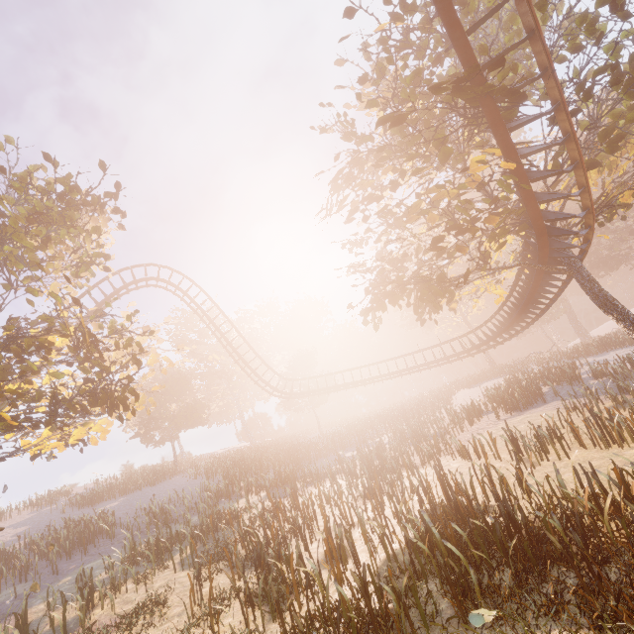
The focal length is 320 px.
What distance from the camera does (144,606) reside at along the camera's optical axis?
31.2 ft

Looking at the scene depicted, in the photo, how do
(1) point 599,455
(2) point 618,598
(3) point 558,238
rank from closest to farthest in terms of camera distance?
(2) point 618,598 → (1) point 599,455 → (3) point 558,238

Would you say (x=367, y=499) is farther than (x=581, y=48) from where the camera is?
Yes

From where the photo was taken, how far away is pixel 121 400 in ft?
33.7

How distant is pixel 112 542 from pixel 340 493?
14498mm

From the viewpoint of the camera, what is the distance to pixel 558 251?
12.8 metres

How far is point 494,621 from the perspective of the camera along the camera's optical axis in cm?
527

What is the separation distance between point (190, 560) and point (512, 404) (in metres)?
18.1

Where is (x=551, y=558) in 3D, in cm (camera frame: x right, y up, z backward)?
(425, -438, -575)

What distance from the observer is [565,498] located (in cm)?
781

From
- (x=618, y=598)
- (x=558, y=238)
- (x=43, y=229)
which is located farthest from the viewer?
(x=558, y=238)

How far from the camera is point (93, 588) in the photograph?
1166 cm

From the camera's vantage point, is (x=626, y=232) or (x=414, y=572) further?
(x=626, y=232)

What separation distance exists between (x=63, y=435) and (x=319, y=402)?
34.7 meters

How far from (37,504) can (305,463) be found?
105 ft

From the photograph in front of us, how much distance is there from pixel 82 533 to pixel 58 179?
18.8 meters

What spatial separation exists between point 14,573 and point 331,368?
60747mm

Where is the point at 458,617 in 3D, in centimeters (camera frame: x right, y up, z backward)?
(239, -508, -536)

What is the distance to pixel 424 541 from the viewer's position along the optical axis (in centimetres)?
725

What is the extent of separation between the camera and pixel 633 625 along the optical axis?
4316 millimetres

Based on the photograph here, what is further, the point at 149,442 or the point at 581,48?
the point at 149,442

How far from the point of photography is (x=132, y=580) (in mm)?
11609

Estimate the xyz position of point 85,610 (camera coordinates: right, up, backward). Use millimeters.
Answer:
(-7428, -9432, -10180)
